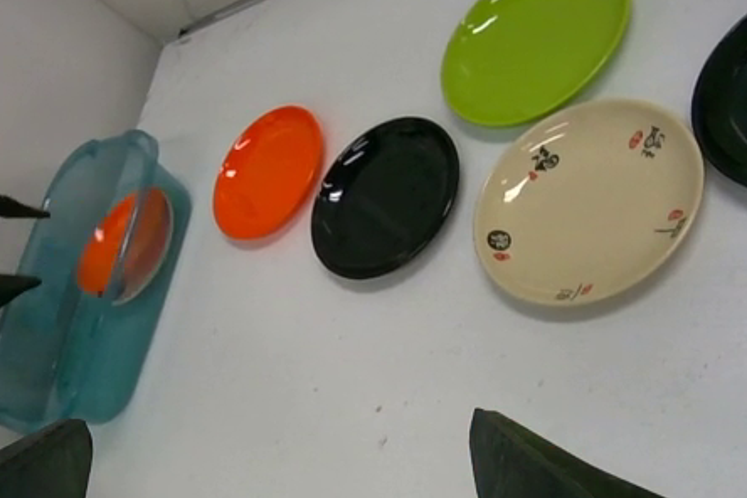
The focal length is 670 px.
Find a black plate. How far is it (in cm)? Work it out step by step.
Position in the image: (387, 194)
Edges: (322, 261), (448, 135)
Apparent size = sqrt((448 - 322)**2 + (261 - 135)**2) = 178 px
True size ~ 14.7 cm
Depth = focal length * true size / apparent size = 670 * 14.7 / 178 = 55.3 cm
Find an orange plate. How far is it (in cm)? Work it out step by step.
Position in the image: (268, 177)
Edges: (223, 230), (313, 119)
Apparent size = sqrt((313 - 223)**2 + (230 - 119)**2) = 143 px
True size ~ 14.6 cm
Depth = focal length * true size / apparent size = 670 * 14.6 / 143 = 68.4 cm
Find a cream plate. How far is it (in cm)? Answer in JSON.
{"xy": [589, 202], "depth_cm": 44.9}
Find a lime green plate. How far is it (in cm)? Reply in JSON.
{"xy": [540, 34], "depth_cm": 51.4}
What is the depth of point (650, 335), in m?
0.399
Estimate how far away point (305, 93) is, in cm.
70.2
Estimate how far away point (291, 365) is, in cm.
59.1
